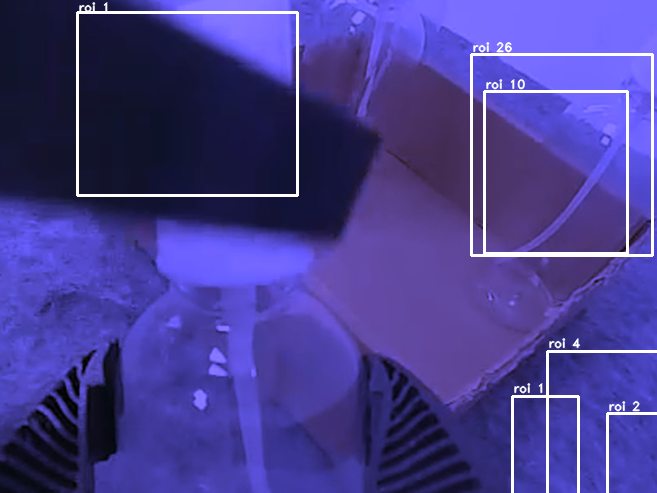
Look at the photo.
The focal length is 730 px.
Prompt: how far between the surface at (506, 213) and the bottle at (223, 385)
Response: 0.295 meters

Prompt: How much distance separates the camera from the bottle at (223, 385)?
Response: 0.116 meters

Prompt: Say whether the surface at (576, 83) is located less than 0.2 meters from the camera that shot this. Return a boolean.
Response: false

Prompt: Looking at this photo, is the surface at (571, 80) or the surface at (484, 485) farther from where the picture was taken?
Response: the surface at (571, 80)

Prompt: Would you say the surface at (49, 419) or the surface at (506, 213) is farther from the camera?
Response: the surface at (506, 213)

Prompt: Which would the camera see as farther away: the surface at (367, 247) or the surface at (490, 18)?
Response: the surface at (490, 18)

